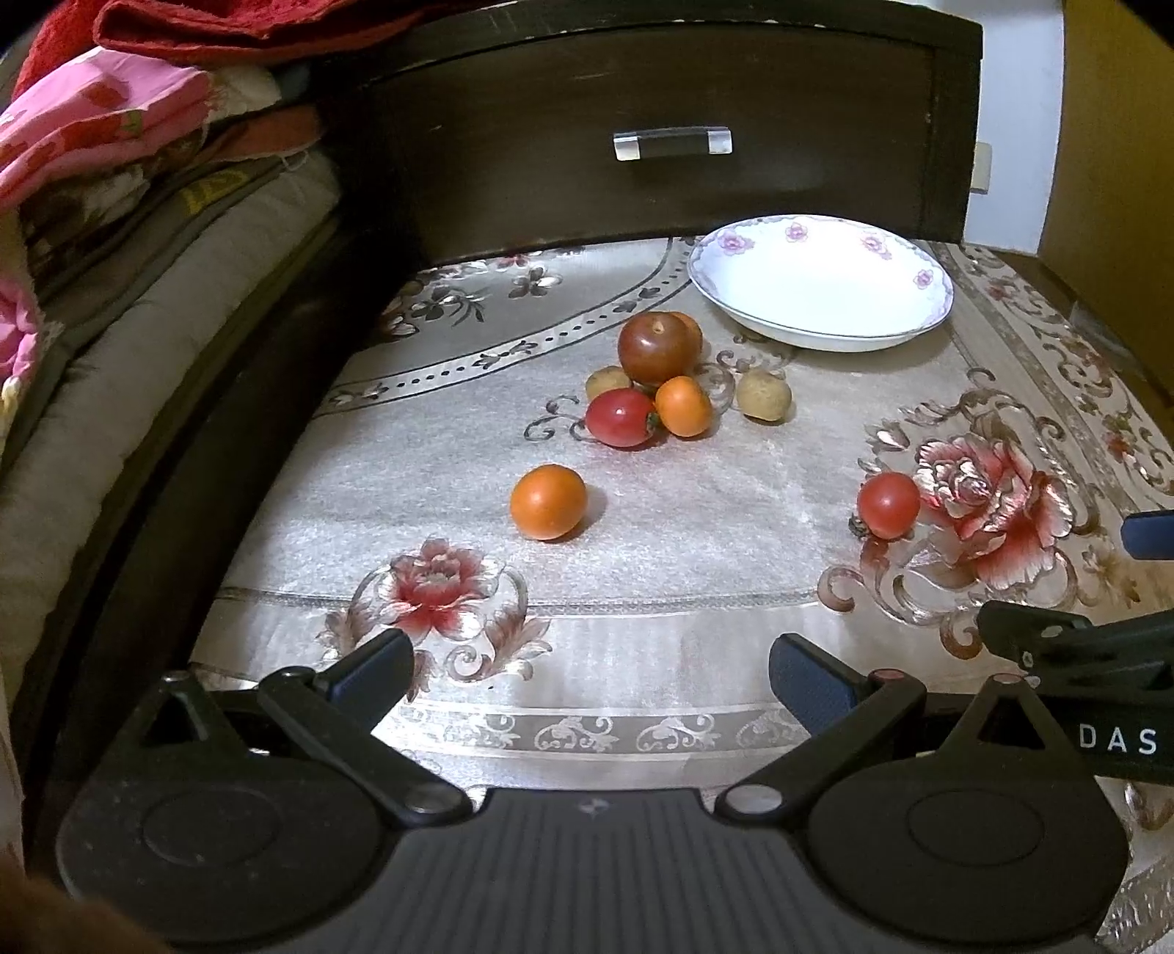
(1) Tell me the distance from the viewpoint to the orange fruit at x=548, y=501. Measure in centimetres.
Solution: Approx. 22.4 cm
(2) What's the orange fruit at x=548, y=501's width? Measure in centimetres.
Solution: Approx. 3.4 cm
